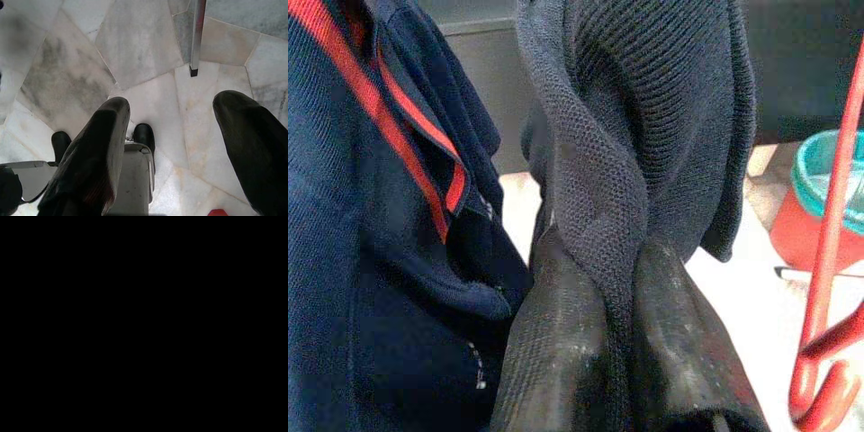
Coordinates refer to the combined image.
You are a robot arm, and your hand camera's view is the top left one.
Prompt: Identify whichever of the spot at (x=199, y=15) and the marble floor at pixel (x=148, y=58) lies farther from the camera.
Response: the marble floor at pixel (x=148, y=58)

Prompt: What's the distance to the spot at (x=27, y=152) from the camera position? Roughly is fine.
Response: about 630 mm

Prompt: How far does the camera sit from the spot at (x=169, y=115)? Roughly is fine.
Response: about 594 mm

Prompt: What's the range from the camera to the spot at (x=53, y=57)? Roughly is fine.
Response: about 607 mm

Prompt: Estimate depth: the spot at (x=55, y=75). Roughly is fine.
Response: about 609 mm

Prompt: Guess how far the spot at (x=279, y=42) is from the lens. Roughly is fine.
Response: about 570 mm

